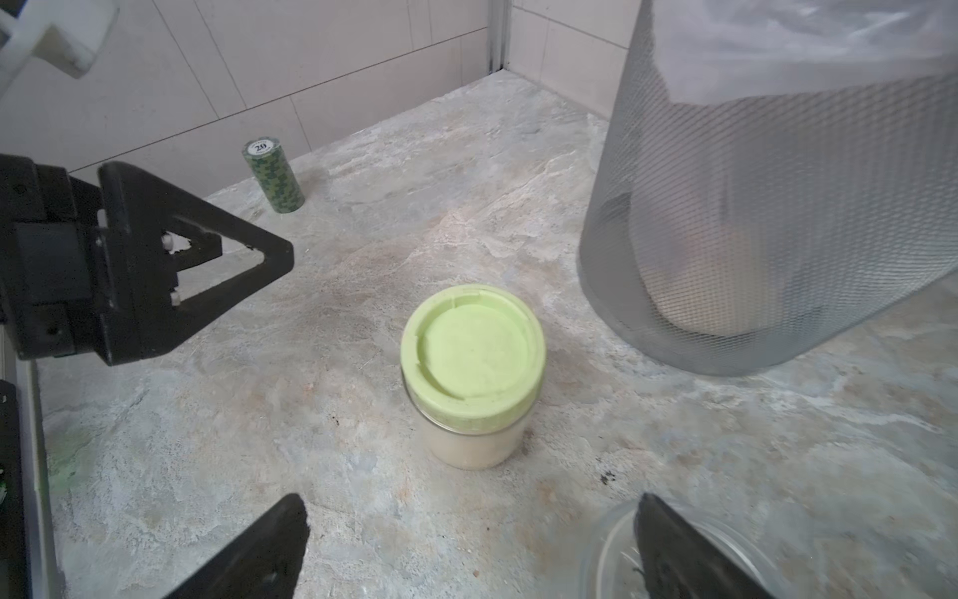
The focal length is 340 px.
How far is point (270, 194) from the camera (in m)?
0.395
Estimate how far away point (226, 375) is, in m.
0.300
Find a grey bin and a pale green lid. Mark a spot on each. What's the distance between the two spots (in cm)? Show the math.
Grey bin: at (773, 215), depth ≈ 18.3 cm
Pale green lid: at (474, 342), depth ≈ 19.2 cm
Gap in the image plane ≈ 17.6 cm
Depth gap = 19.2 - 18.3 = 0.9 cm
Total distance = sqrt(gap in the image plane^2 + depth gap^2) = sqrt(17.6^2 + 0.9^2) = 17.6 cm
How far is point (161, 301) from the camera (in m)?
0.146
